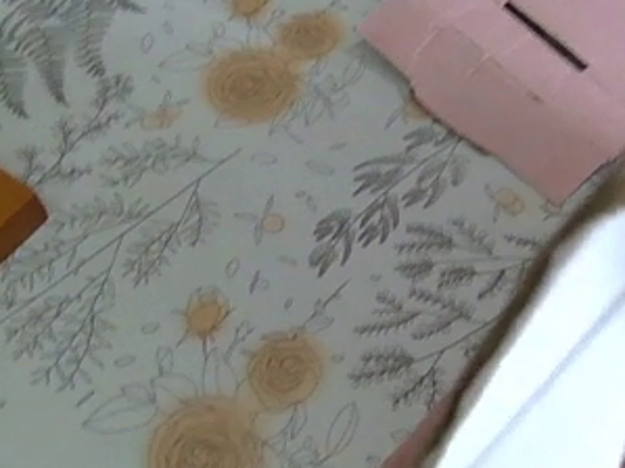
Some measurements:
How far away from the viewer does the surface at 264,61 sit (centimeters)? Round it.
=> 39 centimeters
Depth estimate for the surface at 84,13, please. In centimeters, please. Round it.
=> 41 centimeters
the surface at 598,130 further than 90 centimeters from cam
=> No
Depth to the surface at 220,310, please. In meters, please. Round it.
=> 0.32 meters
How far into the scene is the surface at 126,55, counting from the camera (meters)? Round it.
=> 0.39 meters
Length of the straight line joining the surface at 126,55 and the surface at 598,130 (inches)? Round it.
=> 9 inches
